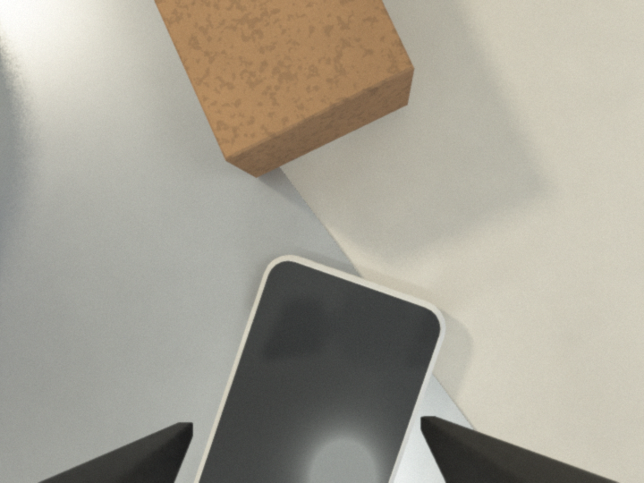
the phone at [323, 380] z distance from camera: 7.1 in
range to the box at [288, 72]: 6.0 in
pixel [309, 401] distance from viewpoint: 7.1 in
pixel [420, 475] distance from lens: 7.3 in
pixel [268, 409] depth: 7.2 in
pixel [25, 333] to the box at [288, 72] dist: 5.9 in
